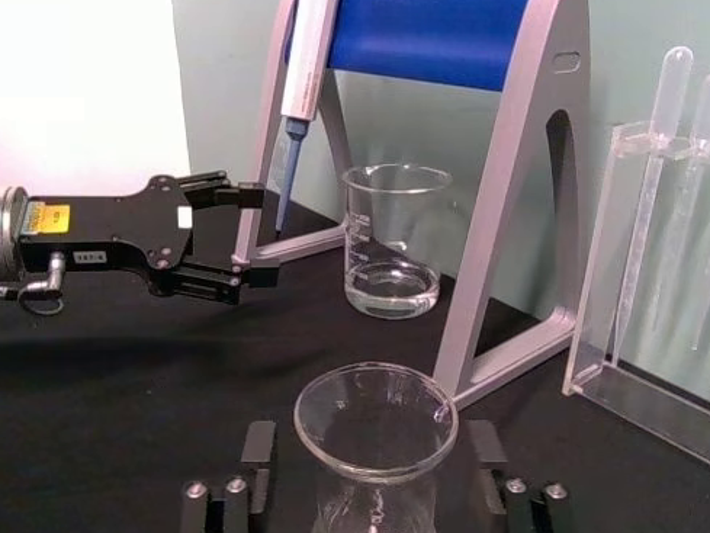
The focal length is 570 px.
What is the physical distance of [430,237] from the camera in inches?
18.97

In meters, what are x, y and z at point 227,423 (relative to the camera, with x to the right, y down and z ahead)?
(-0.083, 0.101, 0.369)

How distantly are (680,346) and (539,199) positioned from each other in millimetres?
153

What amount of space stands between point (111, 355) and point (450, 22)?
349 mm

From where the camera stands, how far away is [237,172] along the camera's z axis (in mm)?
935

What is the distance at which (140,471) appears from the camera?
329 mm

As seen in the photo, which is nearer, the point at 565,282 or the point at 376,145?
the point at 565,282

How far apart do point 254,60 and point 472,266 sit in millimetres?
564

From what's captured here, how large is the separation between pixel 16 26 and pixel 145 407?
0.776 m

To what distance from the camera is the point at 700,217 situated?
37.1 cm

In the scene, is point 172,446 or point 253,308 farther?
point 253,308

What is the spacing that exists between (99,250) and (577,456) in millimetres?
310

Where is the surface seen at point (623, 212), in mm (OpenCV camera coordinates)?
(168, -34, 359)

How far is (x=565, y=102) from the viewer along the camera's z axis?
0.351 m

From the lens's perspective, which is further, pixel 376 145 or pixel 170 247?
pixel 376 145

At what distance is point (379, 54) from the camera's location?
1.419 feet

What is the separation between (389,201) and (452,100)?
143 mm

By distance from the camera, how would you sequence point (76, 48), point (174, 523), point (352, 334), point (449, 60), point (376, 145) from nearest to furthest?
1. point (174, 523)
2. point (449, 60)
3. point (352, 334)
4. point (376, 145)
5. point (76, 48)

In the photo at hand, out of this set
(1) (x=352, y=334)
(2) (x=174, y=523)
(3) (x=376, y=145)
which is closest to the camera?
(2) (x=174, y=523)

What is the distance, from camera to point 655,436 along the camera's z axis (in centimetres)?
36.4

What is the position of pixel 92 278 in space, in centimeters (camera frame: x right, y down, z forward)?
(-26.2, 1.1, 56.3)

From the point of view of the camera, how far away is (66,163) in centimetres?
98.0

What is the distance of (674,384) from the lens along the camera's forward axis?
0.417 metres
